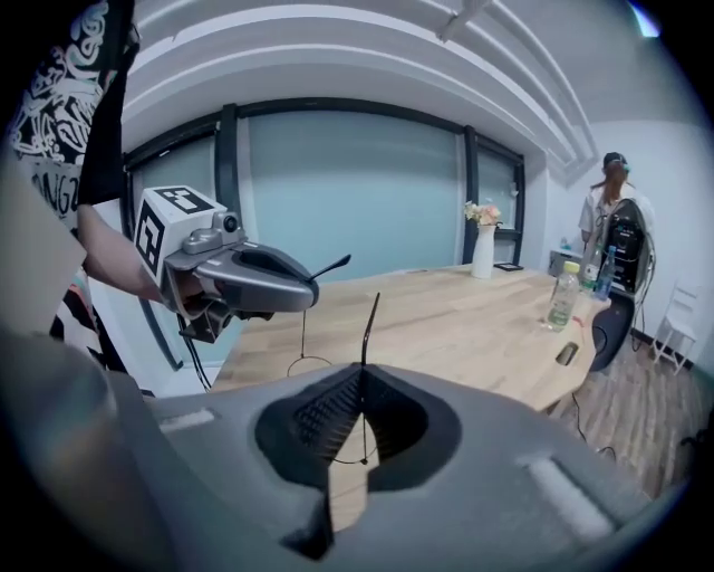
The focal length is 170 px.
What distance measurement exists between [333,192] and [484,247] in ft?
2.878

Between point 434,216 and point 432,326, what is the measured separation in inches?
42.13

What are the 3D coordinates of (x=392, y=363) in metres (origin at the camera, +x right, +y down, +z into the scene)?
(0.059, 0.145, 0.288)

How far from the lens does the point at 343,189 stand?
96.4cm

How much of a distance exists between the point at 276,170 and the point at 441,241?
126.6 cm

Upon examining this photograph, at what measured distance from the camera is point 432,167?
1038 mm

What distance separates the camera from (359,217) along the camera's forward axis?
1.045 m

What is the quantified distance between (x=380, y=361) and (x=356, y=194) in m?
0.995

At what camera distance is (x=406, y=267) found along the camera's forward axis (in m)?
1.247

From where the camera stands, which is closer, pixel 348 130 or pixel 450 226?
pixel 348 130

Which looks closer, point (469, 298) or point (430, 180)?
point (469, 298)

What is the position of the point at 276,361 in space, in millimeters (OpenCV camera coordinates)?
(-165, 153, 296)

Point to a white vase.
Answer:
[484,256]

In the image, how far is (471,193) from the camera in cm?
108.1

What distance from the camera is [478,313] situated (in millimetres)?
414

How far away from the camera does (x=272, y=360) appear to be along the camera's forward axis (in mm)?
299

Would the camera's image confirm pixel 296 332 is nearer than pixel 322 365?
No

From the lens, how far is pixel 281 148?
0.792 m

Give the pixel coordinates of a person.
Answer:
[615, 181]

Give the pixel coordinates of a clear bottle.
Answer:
(562, 296)
